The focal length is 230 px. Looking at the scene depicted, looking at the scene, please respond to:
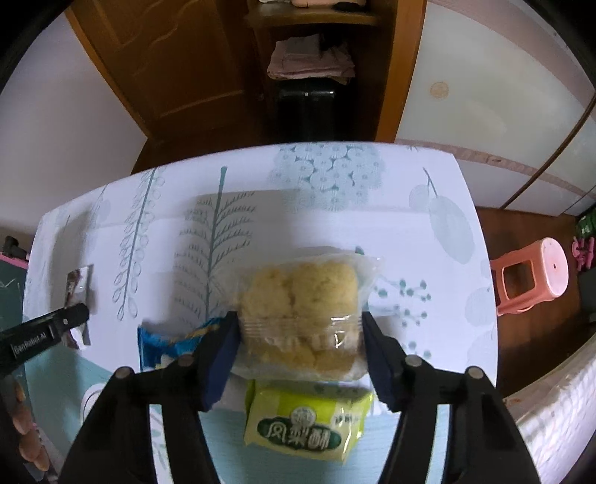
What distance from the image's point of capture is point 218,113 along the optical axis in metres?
1.044

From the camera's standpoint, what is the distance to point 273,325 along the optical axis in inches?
4.02

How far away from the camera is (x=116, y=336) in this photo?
135mm

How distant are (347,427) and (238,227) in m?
0.141

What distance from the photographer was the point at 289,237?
14.6cm

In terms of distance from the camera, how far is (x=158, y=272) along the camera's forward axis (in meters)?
0.148

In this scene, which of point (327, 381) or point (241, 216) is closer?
point (327, 381)

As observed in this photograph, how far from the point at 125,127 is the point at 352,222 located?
1467mm

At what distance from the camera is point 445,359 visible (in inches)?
4.37

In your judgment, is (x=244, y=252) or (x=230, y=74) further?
(x=230, y=74)

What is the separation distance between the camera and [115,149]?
84.9cm

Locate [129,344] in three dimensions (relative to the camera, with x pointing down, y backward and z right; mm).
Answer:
(69, -132, -133)

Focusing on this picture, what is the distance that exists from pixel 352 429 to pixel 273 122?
1220mm

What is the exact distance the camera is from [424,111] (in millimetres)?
418

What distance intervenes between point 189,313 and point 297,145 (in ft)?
0.498

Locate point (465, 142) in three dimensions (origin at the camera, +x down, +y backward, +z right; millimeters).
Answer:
(-341, -485, 500)

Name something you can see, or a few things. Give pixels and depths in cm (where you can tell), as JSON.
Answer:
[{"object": "wooden door", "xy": [179, 63]}, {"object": "pink stool", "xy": [533, 276]}, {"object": "yellow-green packet", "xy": [307, 428], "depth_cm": 9.3}, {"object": "blue packet", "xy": [168, 343], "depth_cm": 12.1}, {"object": "red packet", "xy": [78, 279]}]

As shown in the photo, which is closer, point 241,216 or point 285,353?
point 285,353
